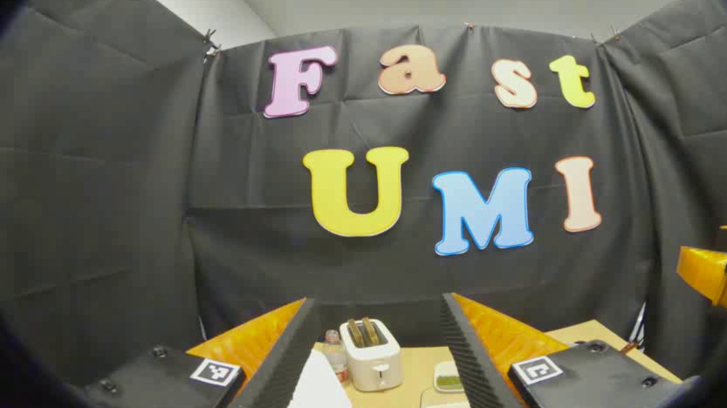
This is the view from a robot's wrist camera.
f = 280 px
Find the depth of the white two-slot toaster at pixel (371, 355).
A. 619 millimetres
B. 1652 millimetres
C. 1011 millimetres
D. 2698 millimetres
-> A
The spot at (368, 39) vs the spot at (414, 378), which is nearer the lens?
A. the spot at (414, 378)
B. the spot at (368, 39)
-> A
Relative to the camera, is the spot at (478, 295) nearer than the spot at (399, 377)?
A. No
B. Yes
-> A
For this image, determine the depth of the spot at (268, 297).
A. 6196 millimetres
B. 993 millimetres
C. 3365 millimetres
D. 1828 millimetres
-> B
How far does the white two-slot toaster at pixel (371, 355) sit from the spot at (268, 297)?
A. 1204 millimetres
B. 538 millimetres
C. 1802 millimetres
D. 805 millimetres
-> B
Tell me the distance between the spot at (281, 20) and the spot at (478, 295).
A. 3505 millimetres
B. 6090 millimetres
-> A
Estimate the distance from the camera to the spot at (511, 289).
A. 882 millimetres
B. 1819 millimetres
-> A
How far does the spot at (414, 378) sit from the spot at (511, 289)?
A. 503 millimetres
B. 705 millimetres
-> A
